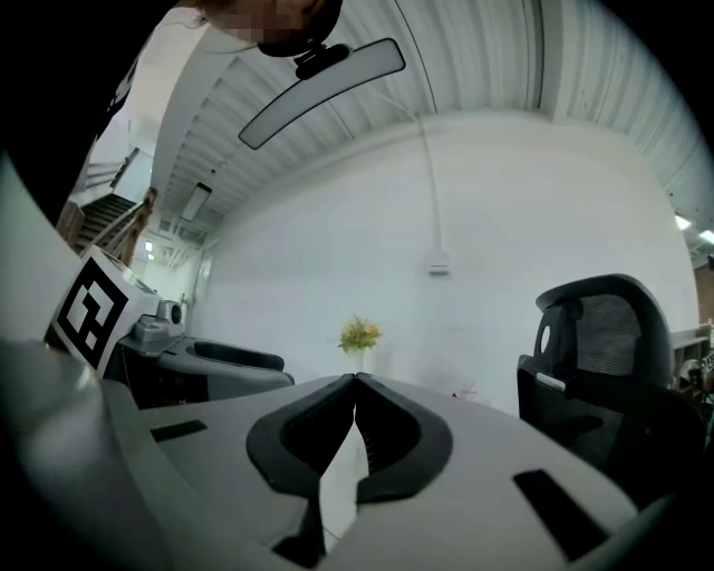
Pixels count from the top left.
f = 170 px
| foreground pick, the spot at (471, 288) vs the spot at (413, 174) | spot at (471, 288) |
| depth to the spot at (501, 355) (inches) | 18.7 |
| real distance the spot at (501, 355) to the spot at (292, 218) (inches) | 60.1 |
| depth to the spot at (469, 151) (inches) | 27.7 |
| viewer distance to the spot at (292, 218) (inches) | 49.0 |
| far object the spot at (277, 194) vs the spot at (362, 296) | spot at (277, 194) |
